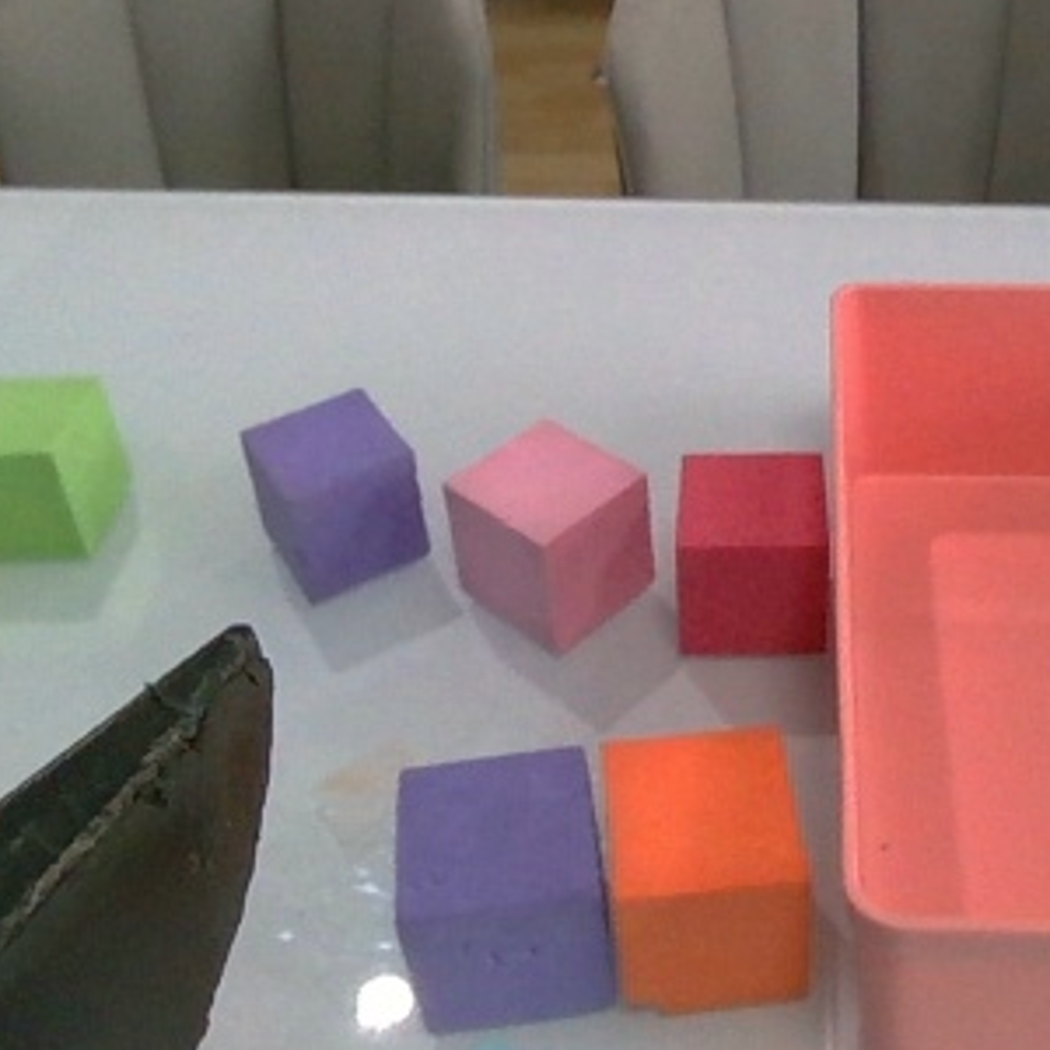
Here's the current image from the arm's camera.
If the orange cube at (x=705, y=824) were shoved straight toward the purple cube at (x=502, y=887), which way would it slide in the camera's view, left or right?
Left.
Slicing the image top to bottom at a point between the purple cube at (x=502, y=887) and the orange cube at (x=705, y=824), would the purple cube at (x=502, y=887) be in the right or left half?
Left.
